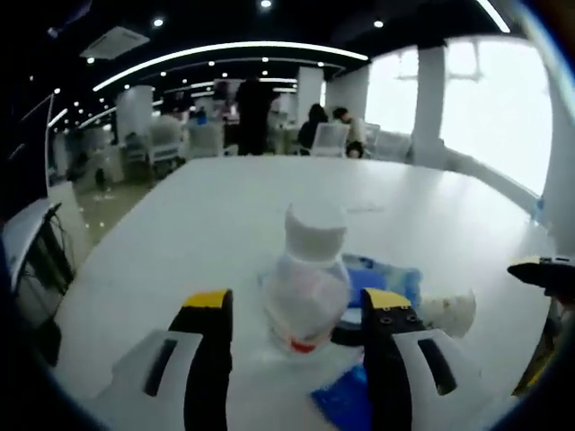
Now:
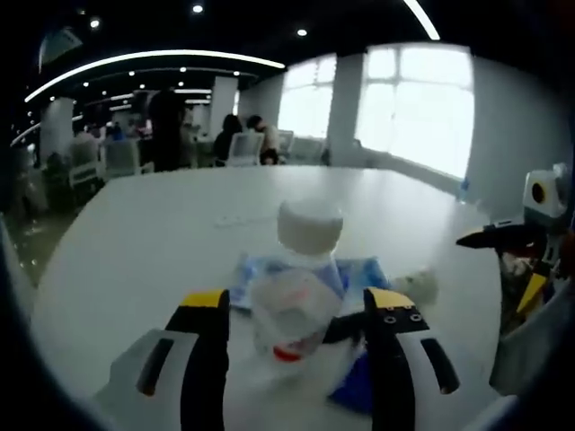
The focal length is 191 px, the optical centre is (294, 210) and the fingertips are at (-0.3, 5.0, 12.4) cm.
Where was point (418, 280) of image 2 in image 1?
[454, 306]
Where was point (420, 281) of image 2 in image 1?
[456, 307]
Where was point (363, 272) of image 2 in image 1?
[400, 284]
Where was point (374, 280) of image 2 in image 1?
[409, 294]
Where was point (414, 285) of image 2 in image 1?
[449, 311]
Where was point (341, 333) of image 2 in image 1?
[357, 341]
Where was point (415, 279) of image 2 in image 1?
[452, 304]
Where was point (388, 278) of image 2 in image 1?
[423, 296]
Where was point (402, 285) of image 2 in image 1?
[437, 309]
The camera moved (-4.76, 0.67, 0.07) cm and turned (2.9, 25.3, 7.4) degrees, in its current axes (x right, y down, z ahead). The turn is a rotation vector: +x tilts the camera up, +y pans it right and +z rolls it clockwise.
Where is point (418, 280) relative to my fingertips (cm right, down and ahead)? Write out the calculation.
Match in image 1: (454, 306)
Lens distortion: too large to triangulate
Depth: about 20.8 cm
Right of the camera: about 16.9 cm
Down from the camera: about 9.6 cm
From the fingertips = (right, down, depth) - fingertips = (16.9, 9.6, 20.8) - (-0.3, 5.0, 12.4) = (17.2, 4.6, 8.4) cm
If I closed now, would that point be between the fingertips? no
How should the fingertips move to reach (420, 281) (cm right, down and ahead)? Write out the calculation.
Match in image 1: (456, 307)
Lens distortion: too large to triangulate
Depth: about 20.7 cm
Right of the camera: about 17.2 cm
Down from the camera: about 9.7 cm
From the fingertips = (right, down, depth) - fingertips = (17.2, 9.7, 20.7) - (-0.3, 5.0, 12.4) = (17.5, 4.7, 8.3) cm
If I closed now, would that point be between the fingertips? no
